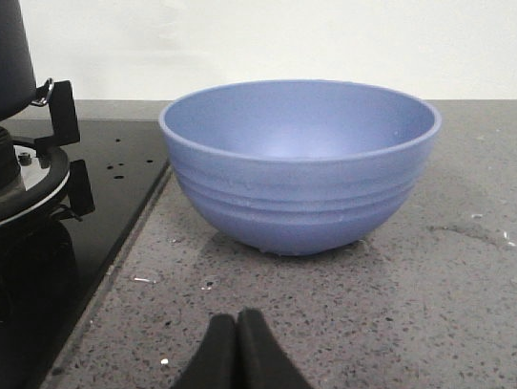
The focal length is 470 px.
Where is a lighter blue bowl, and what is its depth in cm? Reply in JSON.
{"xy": [301, 162], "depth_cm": 18.8}
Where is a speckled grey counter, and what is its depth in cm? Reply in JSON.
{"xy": [407, 316], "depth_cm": 21.8}
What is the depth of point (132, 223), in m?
0.296
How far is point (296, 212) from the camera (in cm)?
20.2
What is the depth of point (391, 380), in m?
0.186
